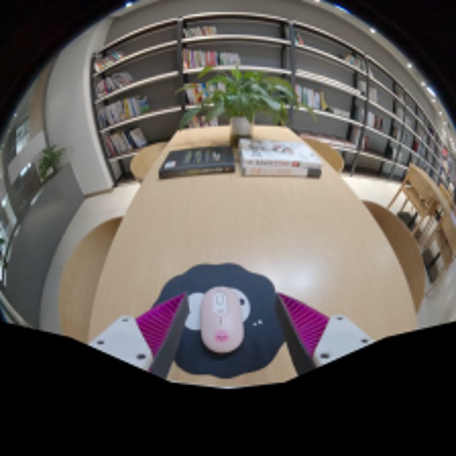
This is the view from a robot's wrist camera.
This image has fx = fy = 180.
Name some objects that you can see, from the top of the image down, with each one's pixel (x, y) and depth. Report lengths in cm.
1. green potted plant: [241, 96], 47.6 cm
2. white book: [137, 135], 172.8 cm
3. white book: [253, 153], 53.0 cm
4. wooden chair: [330, 155], 80.7 cm
5. black book: [206, 159], 55.9 cm
6. wooden chair: [145, 159], 81.2 cm
7. white book: [271, 172], 51.9 cm
8. pink computer mouse: [220, 320], 21.4 cm
9. black mouse pad: [265, 336], 22.2 cm

